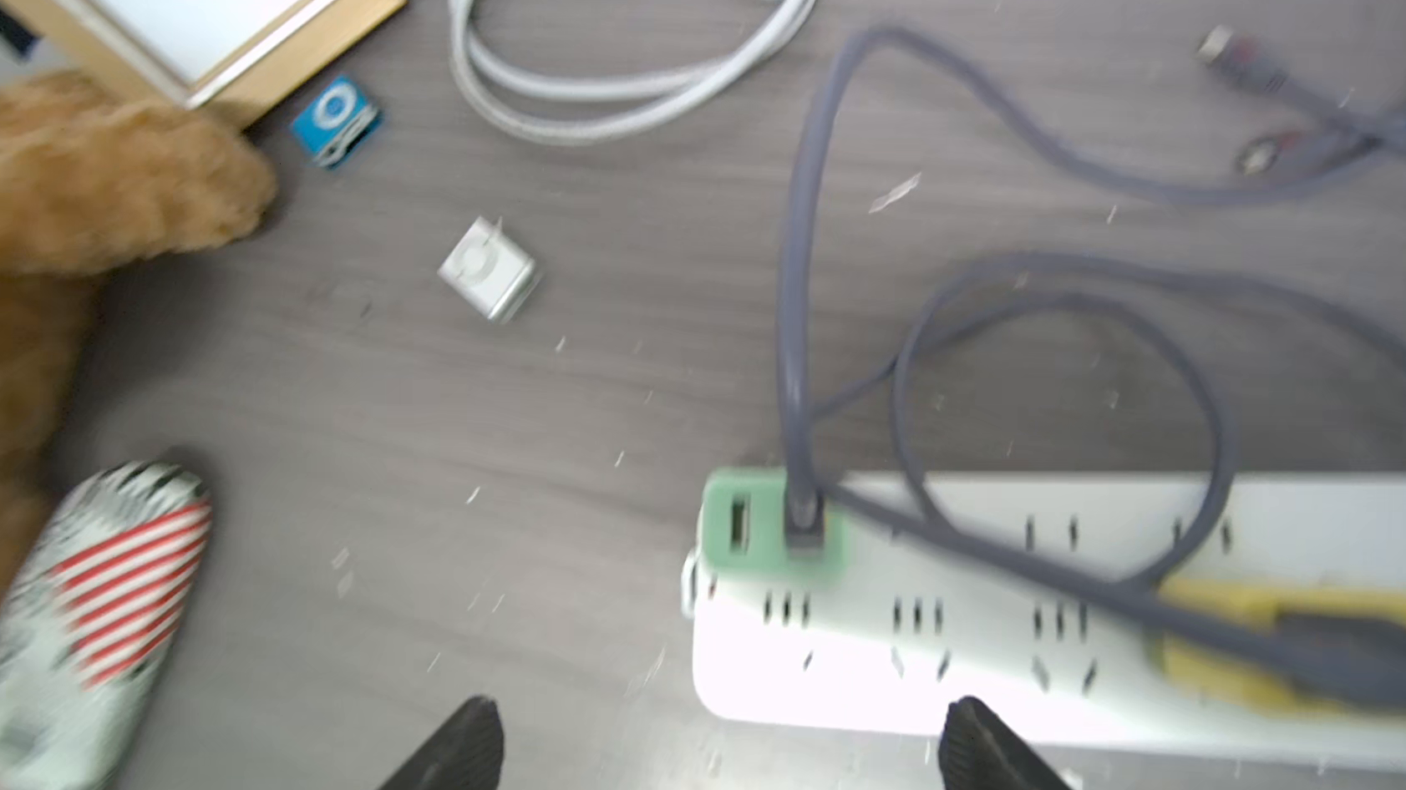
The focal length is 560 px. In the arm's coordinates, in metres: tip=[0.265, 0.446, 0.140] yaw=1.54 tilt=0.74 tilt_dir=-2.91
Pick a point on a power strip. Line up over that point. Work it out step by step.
Power strip: pixel (828, 677)
Going straight down, the gripper lands at: (800, 644)
Gap right in the image ≈ 0.008 m
Gap up in the image ≈ -0.010 m
Image right, in the arm's axes = (cos(yaw), sin(yaw)) = (cos(1.54), sin(1.54)) = (0.031, 1.000)
Image up, in the arm's axes = (-sin(yaw), cos(yaw)) = (-1.000, 0.031)
Move = gap right · image right + gap up · image up = 0.008 · (0.031, 1.000) + (-0.010) · (-1.000, 0.031) = (0.010, 0.008) m
Target = tip + move = (0.265, 0.446) + (0.010, 0.008) = (0.275, 0.454) m
Distance to move = √(0.010² + 0.008²) = 0.013 m
Lined up before moving (within 0.02 m)? 0.013 < 0.02, so yes
